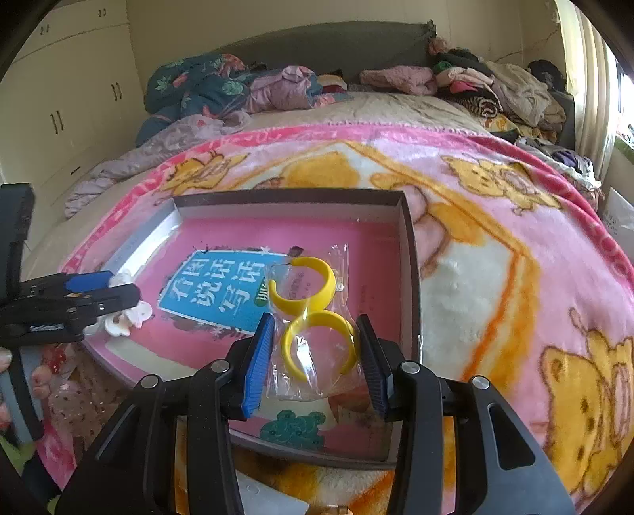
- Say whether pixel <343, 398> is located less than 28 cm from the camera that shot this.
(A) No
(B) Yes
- B
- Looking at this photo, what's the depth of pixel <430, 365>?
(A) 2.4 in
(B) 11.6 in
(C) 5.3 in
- C
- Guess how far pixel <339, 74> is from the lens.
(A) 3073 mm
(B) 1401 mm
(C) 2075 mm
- B
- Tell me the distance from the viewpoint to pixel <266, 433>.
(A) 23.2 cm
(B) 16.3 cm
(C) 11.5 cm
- C
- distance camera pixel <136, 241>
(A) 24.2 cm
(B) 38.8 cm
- A
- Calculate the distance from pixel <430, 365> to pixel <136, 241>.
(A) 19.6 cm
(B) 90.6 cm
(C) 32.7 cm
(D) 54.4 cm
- C
